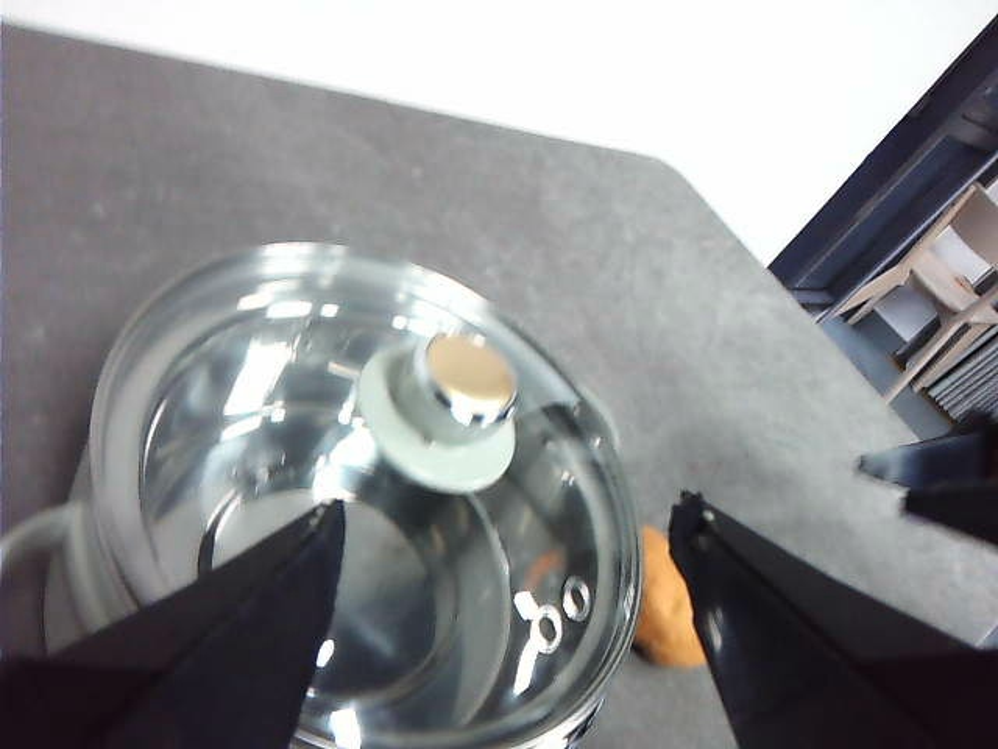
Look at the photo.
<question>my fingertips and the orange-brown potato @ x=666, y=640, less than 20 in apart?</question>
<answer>yes</answer>
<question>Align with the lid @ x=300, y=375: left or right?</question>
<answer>left</answer>
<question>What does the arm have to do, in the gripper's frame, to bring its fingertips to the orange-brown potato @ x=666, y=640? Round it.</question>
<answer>4 in to the right / 10 in down / 10 in forward</answer>
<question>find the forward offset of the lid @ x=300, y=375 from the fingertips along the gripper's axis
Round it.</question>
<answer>9 in</answer>
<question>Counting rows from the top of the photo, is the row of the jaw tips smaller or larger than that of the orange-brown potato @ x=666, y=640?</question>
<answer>smaller</answer>
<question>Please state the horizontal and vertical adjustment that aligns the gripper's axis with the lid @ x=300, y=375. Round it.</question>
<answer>4 in to the left / 2 in down</answer>
